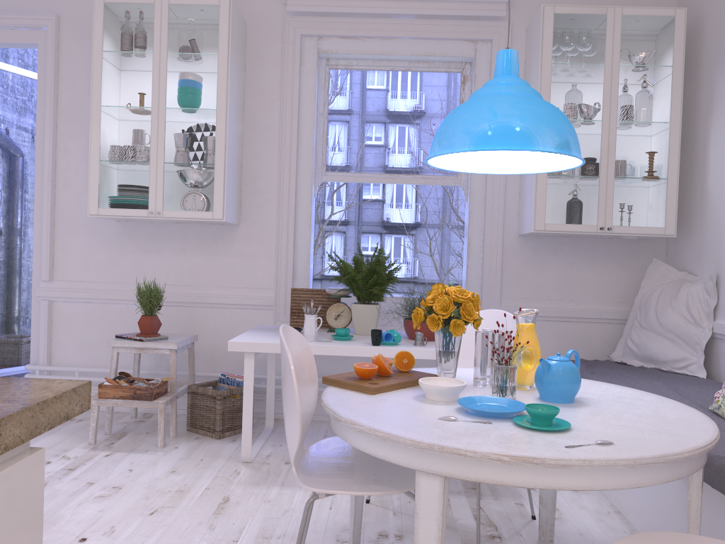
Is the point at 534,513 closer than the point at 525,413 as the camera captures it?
No

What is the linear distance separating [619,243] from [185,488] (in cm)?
294

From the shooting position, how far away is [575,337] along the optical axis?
13.2 feet

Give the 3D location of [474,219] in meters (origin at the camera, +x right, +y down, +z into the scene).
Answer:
(0.73, -0.34, 4.07)

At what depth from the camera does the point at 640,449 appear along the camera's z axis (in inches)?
57.3

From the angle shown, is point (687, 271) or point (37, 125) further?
point (37, 125)

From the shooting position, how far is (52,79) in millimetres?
4076

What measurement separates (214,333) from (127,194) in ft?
3.41

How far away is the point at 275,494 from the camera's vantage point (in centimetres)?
275

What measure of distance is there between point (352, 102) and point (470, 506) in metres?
2.66

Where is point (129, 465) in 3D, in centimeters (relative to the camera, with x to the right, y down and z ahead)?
(-114, 94, 306)

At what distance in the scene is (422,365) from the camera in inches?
160

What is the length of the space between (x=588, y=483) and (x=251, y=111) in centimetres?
330

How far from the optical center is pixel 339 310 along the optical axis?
11.9 feet

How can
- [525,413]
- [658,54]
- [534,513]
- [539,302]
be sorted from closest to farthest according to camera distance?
[525,413] → [534,513] → [658,54] → [539,302]

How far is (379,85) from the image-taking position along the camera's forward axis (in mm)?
4185

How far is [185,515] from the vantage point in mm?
2501

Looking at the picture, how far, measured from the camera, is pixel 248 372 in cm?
312

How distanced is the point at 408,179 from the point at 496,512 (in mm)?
2248

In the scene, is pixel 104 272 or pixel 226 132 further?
pixel 104 272

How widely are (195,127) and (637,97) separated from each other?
256cm

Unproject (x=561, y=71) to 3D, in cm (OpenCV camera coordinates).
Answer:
(115, -115, 361)

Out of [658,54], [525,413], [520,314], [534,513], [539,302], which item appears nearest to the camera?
[525,413]
